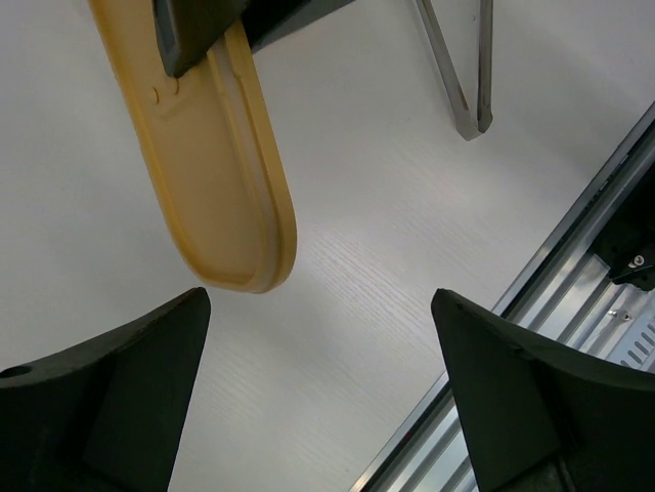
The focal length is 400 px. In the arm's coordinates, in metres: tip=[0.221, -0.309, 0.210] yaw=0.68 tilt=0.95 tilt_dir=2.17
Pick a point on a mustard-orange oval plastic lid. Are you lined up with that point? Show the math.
Mustard-orange oval plastic lid: pixel (201, 123)
Going straight down, the gripper lands at: (300, 290)
Offset right in the picture: about -0.050 m
Offset up in the picture: about 0.069 m
Picture right, in the arm's axes = (cos(yaw), sin(yaw)) = (cos(0.68), sin(0.68)) = (0.778, 0.629)
Picture up, in the arm's axes = (-sin(yaw), cos(yaw)) = (-0.629, 0.778)
Move = offset right * picture right + offset up * picture up = -0.050 * (0.778, 0.629) + 0.069 * (-0.629, 0.778) = (-0.082, 0.022) m
Goal = tip + move = (0.221, -0.309) + (-0.082, 0.022) = (0.139, -0.287) m
Length of the move = sqrt((-0.082)^2 + 0.022^2) = 0.085 m
Lined up (within 0.02 m)? 0.085 >= 0.02, so no
